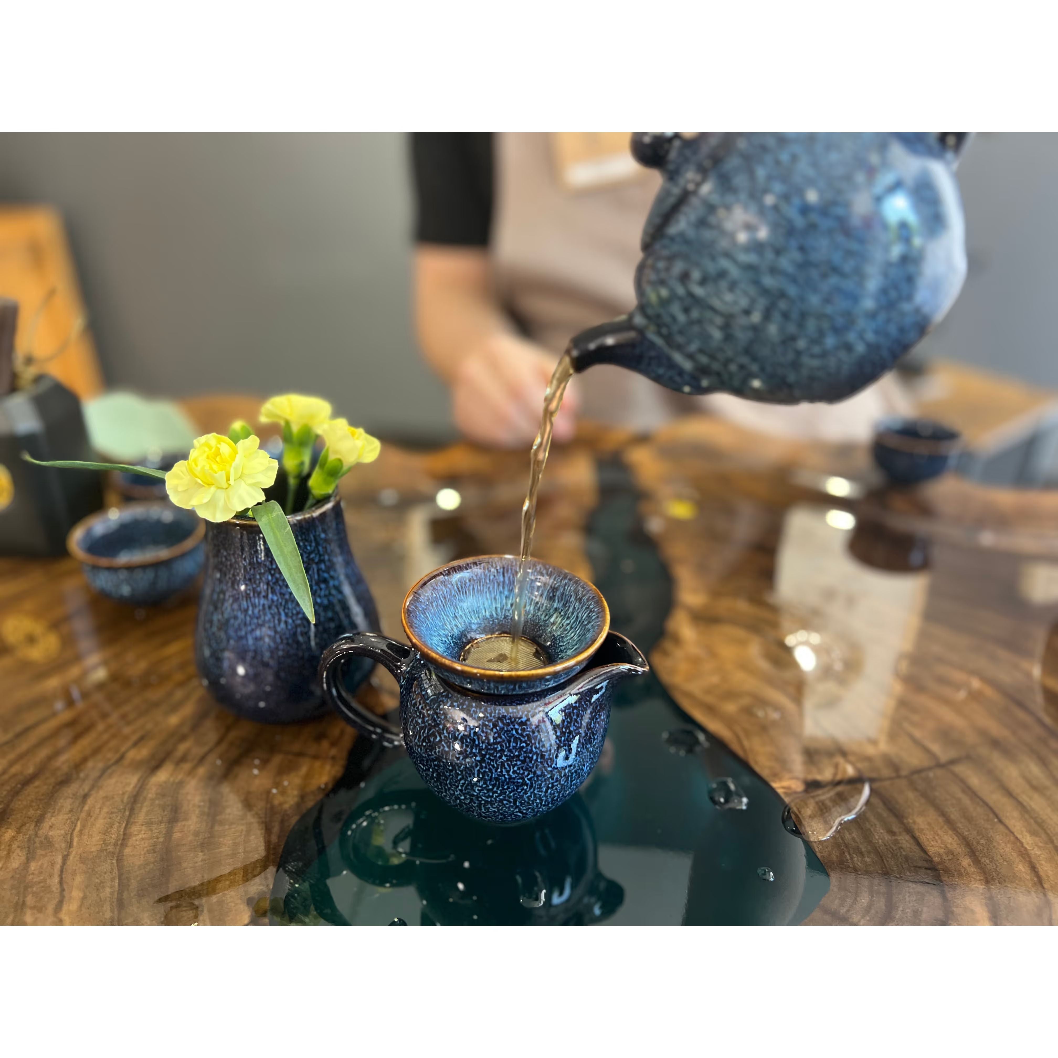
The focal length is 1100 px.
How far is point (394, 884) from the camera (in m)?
0.45
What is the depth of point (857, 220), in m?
0.38
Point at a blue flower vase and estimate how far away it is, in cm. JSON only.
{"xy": [273, 621], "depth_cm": 48.0}
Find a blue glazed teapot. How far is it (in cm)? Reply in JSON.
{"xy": [788, 262], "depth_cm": 38.3}
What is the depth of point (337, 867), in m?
0.45
